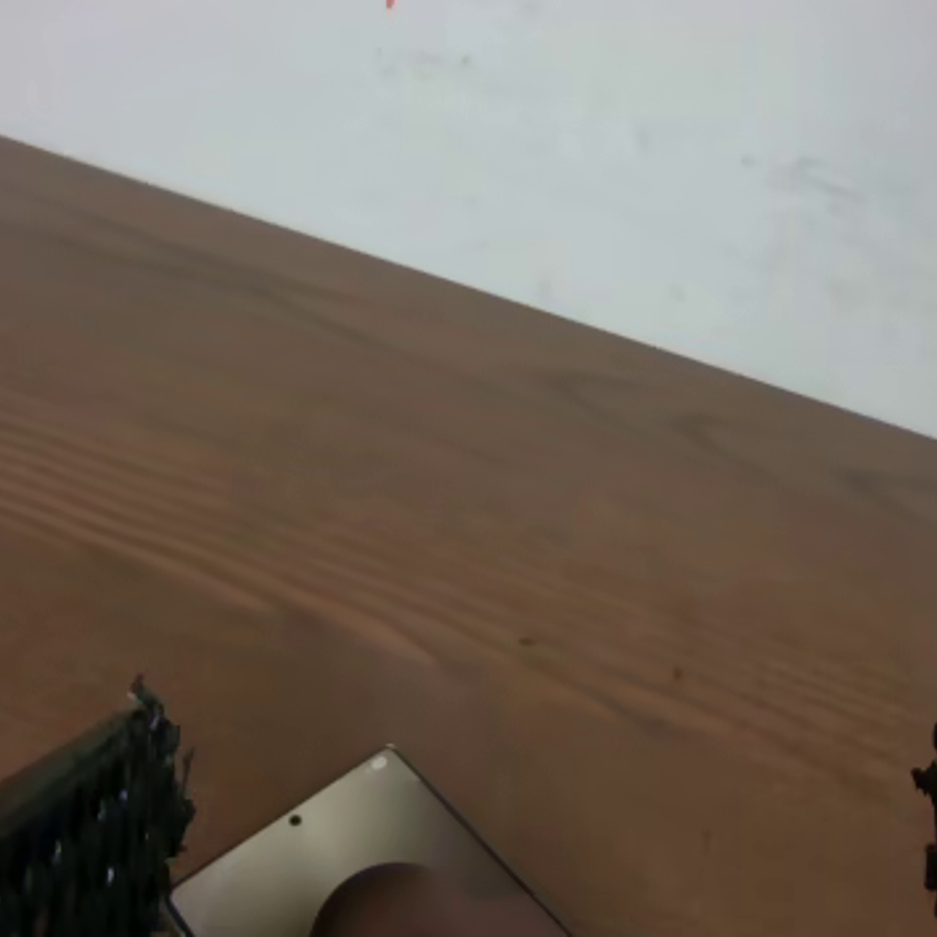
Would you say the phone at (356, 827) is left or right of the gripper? left
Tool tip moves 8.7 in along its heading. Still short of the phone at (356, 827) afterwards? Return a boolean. false
